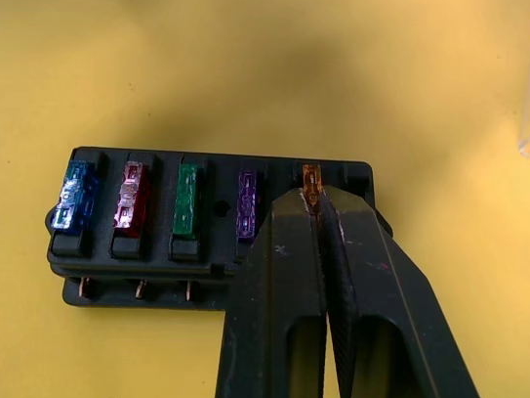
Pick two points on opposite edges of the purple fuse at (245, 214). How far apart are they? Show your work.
Physical size ≈ 2.1 cm
Edge pixels: (245, 240), (247, 170)
Size in pixels = √((247 − 245)² + (240 − 170)²) = 70 px
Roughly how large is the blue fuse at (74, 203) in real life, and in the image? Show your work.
Physical size ≈ 2.1 cm
Edge pixels: (66, 231), (87, 162)
Size in pixels = √((87 − 66)² + (231 − 162)²) = 72 px
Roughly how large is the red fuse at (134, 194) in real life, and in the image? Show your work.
Physical size ≈ 2.1 cm
Edge pixels: (126, 236), (140, 163)
Size in pixels = √((140 − 126)² + (236 − 163)²) = 74 px
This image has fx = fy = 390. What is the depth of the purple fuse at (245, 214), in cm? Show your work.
Distance from the camera = focal length × physical size / size in pixels = 390 × 2.1 / 70 = 11.7 cm
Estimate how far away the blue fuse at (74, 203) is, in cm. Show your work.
Distance from the camera = focal length × physical size / size in pixels = 390 × 2.1 / 72 = 11.4 cm
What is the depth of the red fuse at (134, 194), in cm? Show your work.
Distance from the camera = focal length × physical size / size in pixels = 390 × 2.1 / 74 = 11.1 cm
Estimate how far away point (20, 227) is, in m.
0.12
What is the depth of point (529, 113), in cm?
16.4
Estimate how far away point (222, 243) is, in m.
0.11
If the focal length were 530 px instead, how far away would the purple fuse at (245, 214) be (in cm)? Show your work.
Distance from the camera = focal length × physical size / size in pixels = 530 × 2.1 / 70 = 15.9 cm
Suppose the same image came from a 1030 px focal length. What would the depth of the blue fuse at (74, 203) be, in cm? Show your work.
Distance from the camera = focal length × physical size / size in pixels = 1030 × 2.1 / 72 = 30.0 cm
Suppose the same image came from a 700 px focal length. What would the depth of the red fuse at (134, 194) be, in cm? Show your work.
Distance from the camera = focal length × physical size / size in pixels = 700 × 2.1 / 74 = 19.9 cm
